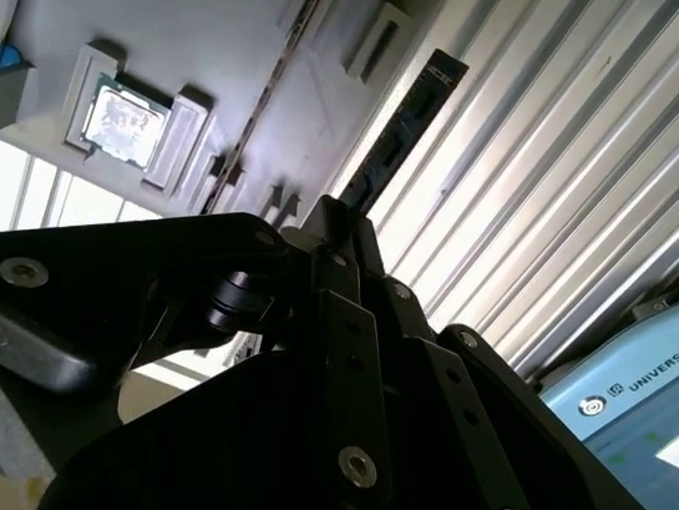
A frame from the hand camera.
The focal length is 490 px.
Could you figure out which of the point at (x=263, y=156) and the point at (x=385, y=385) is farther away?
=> point at (x=263, y=156)
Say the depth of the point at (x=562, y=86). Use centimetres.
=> 25.8
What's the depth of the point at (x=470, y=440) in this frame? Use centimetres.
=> 7.5
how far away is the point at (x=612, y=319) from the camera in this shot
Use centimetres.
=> 33.7
